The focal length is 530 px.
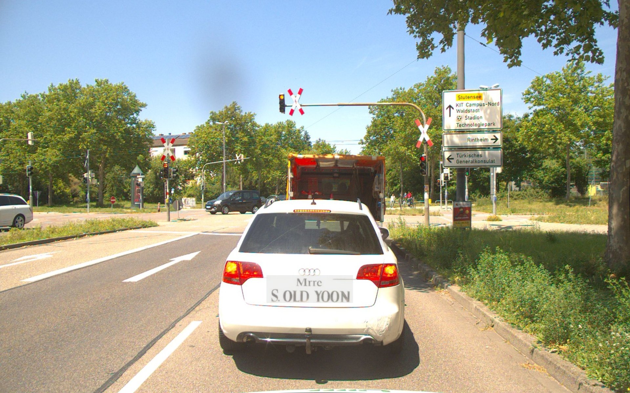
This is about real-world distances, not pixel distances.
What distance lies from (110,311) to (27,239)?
426 inches

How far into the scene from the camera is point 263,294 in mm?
4314

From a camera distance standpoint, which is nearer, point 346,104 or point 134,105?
point 346,104

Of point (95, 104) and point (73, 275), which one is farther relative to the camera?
point (95, 104)

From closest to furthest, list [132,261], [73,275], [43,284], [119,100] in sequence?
[43,284] < [73,275] < [132,261] < [119,100]

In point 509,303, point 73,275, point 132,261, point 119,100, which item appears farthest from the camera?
point 119,100

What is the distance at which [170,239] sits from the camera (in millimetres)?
17885

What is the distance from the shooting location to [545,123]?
164 feet

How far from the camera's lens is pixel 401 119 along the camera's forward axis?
62188mm

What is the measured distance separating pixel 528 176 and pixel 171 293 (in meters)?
59.5

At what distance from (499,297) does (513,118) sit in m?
64.4

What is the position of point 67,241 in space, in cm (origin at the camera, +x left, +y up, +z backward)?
(822, -149, -1726)

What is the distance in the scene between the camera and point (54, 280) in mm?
9343

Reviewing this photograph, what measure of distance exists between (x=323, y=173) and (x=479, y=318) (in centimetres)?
890

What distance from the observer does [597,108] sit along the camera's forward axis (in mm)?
53309

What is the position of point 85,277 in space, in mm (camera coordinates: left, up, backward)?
(4285, -1468, -9692)

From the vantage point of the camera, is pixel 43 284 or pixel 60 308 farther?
pixel 43 284

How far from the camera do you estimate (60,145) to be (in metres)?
65.4

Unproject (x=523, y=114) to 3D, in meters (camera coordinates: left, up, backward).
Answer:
(-24.71, 9.17, -64.27)

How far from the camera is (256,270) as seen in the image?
14.2 feet

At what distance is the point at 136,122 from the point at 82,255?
60.2 meters

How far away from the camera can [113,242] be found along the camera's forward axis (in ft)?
54.4

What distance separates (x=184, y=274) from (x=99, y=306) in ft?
9.00
